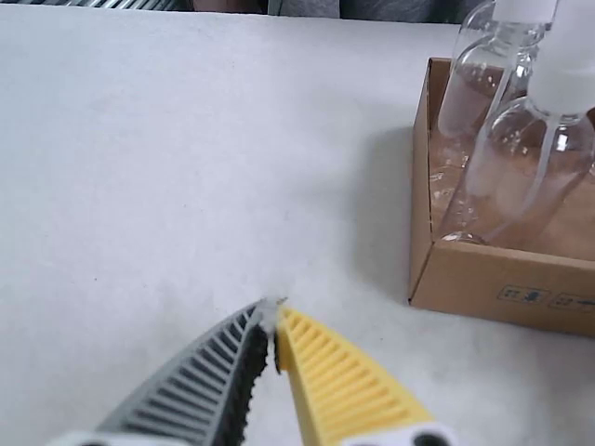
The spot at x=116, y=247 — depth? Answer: 29.3 centimetres
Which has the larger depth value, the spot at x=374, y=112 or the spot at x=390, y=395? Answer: the spot at x=374, y=112
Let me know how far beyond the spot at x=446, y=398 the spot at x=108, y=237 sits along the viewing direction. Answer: 6.8 centimetres
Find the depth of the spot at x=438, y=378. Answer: 23.7 centimetres
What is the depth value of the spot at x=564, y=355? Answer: 24.2 centimetres
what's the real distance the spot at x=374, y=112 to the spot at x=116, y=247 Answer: 24.4 centimetres
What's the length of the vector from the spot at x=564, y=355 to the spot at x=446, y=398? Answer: 7.6 centimetres
